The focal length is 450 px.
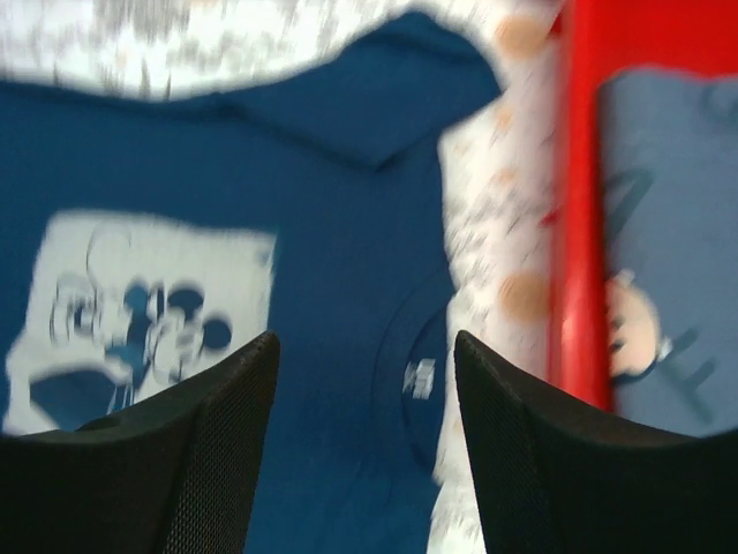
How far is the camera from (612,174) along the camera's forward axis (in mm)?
307

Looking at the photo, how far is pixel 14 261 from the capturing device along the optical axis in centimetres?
34.4

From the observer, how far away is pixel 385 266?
0.334 metres

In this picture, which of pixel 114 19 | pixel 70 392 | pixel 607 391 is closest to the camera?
pixel 607 391

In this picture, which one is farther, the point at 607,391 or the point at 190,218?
the point at 190,218

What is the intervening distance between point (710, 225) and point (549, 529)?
308 millimetres

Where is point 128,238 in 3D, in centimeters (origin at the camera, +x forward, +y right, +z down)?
(34.3, -18.4, -3.3)

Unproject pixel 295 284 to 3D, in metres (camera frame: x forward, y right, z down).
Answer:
(0.335, -0.054, 0.002)

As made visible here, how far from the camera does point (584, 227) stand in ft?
0.843

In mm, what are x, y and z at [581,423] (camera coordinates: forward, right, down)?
(76, 36, 24)

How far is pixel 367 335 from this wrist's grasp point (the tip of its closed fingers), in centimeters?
18.1

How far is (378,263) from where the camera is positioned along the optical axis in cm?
33.5

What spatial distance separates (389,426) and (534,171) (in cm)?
21.6

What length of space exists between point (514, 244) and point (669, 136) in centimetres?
12.1

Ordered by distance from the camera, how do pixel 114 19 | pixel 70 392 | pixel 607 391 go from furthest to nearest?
pixel 114 19
pixel 70 392
pixel 607 391

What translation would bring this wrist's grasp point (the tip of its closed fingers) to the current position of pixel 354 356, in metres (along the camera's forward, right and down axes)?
(0.179, -0.009, 0.034)

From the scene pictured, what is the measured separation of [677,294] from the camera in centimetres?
29.1

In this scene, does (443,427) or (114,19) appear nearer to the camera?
(443,427)

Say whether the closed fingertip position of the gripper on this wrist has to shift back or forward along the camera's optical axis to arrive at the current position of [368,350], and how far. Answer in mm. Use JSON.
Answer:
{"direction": "forward", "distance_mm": 179}

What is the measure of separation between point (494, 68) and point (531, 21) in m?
0.052

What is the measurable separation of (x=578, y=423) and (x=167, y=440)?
0.066 m

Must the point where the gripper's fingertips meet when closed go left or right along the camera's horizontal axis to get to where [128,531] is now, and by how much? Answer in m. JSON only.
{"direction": "left", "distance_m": 0.032}

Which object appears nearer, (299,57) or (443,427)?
(443,427)

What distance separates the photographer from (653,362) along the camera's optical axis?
0.289 meters

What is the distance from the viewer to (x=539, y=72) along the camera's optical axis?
1.137 ft

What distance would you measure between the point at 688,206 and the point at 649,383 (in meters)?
0.120

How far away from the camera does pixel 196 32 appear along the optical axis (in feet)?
1.184
